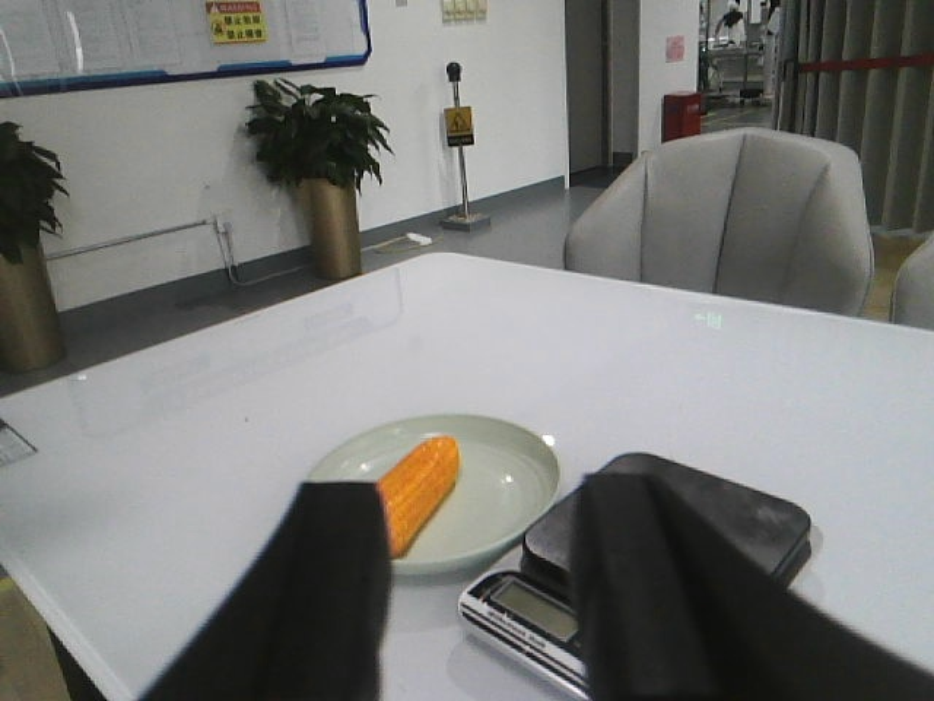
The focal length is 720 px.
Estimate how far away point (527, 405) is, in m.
0.699
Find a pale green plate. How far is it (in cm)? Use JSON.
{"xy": [511, 475], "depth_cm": 56.8}
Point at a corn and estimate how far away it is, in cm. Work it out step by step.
Location: (416, 485)
Edges: (388, 472), (436, 507)
Apparent size = √((436 - 388)² + (507 - 472)²) = 59 px
True size ≈ 4.3 cm
Distance = focal length · true size / apparent size = 720 · 4.3 / 59 = 52.5 cm
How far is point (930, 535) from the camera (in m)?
0.477
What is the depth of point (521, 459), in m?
0.582
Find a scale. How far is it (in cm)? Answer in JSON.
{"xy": [517, 609], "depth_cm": 41.5}
